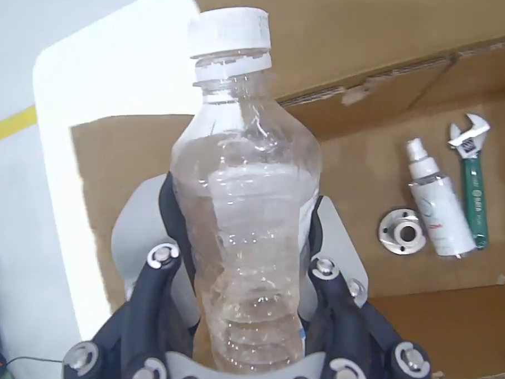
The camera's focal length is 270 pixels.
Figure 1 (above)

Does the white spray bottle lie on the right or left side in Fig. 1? right
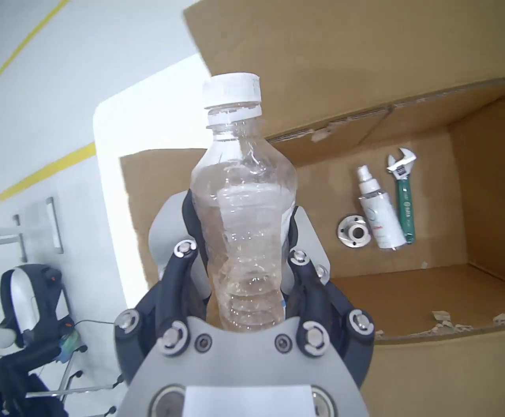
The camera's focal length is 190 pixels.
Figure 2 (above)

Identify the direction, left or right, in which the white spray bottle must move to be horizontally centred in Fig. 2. left
